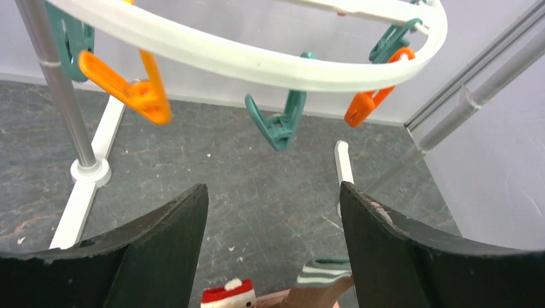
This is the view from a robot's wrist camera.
What's the approach distance from the fingertips to the orange clip at (364,104)? (in inches)
Answer:
2.2 inches
Please report the left/right offset of the rack pole at (57,78) from the gripper. (in inches)
Answer:
9.6 inches to the left
do i go right to grab the orange clip at (364,104)? Reply YES or NO.
Answer:
YES
